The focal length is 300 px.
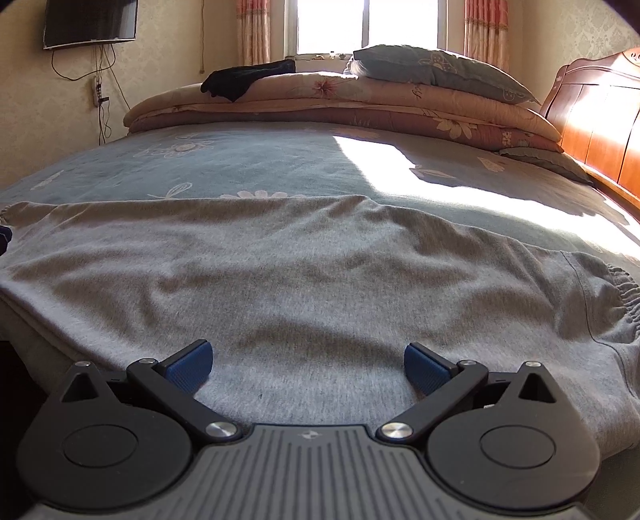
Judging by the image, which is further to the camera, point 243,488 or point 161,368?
point 161,368

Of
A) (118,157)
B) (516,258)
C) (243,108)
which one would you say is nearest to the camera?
(516,258)

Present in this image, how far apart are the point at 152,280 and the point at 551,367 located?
28.8cm

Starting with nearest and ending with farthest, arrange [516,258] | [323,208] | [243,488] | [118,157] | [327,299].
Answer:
[243,488] < [327,299] < [516,258] < [323,208] < [118,157]

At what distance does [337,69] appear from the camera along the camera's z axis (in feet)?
7.14

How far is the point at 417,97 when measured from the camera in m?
0.85

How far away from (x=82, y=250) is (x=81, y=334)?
0.457 feet

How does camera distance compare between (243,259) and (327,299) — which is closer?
(327,299)

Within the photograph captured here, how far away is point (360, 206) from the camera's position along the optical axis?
1.016 feet

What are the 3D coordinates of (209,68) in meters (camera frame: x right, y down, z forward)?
(-0.944, -1.924, 2.170)

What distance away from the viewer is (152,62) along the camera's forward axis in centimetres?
160.1

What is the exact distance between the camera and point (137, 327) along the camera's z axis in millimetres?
176

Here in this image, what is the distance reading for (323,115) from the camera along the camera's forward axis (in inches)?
38.03

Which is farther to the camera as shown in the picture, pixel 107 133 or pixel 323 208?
pixel 107 133

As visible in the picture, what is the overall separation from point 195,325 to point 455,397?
15.9 centimetres

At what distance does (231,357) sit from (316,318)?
0.06 metres

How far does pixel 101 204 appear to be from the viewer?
325 mm

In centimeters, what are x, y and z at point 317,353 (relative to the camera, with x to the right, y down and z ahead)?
(0.4, 4.3, 15.9)

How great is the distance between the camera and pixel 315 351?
0.528 feet

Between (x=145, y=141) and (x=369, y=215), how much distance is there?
2.910 feet

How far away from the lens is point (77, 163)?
0.71 m

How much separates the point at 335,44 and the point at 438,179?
100.64 inches

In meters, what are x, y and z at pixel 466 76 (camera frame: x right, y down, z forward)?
(0.543, -0.690, 0.761)
